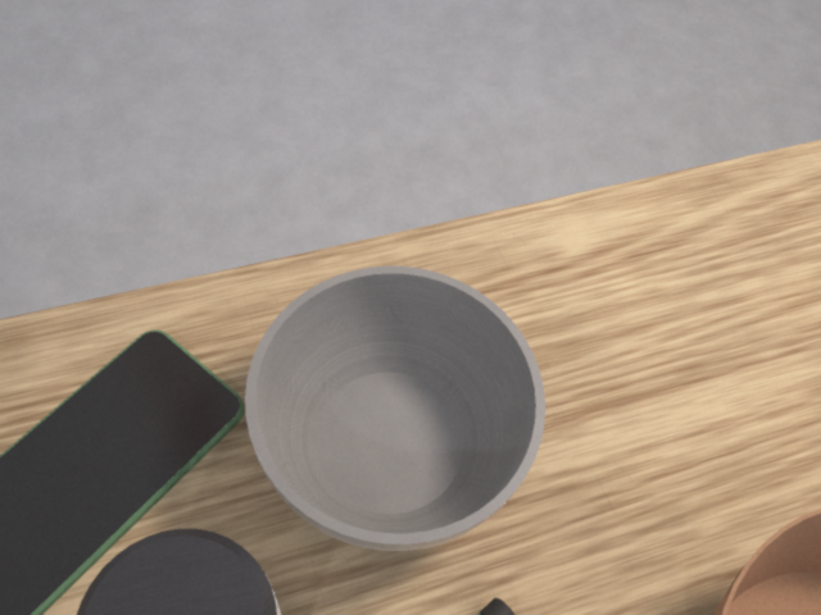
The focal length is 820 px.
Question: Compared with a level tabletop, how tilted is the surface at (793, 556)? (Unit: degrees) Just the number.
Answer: 75

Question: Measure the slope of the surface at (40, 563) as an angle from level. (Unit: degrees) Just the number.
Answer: 0

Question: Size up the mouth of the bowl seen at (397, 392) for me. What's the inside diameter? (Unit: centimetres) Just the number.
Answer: 13.4

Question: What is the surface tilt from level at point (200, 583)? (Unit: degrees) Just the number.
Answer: 0

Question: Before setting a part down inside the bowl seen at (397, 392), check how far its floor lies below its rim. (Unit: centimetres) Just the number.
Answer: 6.5

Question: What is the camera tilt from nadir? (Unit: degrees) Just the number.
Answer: 30

